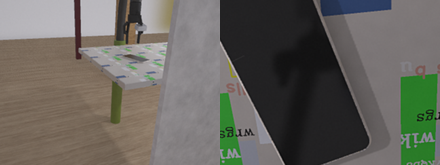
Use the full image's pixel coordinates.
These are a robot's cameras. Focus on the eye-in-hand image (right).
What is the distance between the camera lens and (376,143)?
0.197 meters

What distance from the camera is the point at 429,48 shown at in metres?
0.174

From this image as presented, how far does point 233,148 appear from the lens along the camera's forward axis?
0.628 feet

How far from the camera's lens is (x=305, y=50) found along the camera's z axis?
6.31 inches

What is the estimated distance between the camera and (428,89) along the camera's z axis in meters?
0.185

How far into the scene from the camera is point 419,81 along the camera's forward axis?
182 mm

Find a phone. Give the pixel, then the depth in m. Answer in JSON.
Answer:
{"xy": [288, 65], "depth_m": 0.163}
